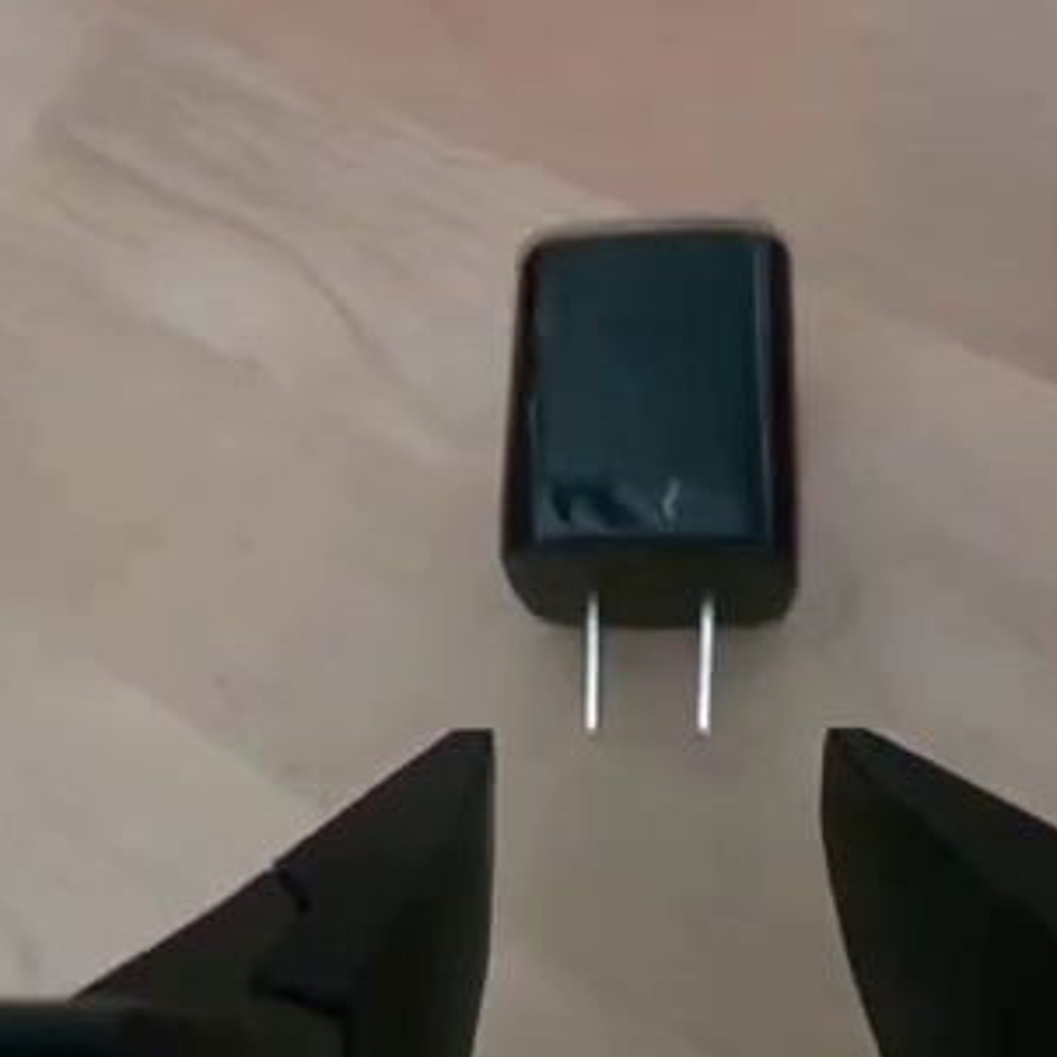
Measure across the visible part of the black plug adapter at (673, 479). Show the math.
Physical size ≈ 3.0 cm
Endpoints: (505, 479), (796, 479)
Apparent size = 796 - 505 = 291 px
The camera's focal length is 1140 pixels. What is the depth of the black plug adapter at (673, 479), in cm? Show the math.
Depth = focal length * physical size / apparent size = 1140 * 3.0 / 291 = 11.8 cm
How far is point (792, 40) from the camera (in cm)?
16.6
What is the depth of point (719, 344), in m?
0.117
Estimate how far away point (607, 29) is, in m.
0.173
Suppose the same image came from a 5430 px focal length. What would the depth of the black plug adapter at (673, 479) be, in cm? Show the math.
Depth = focal length * physical size / apparent size = 5430 * 3.0 / 291 = 56.0 cm
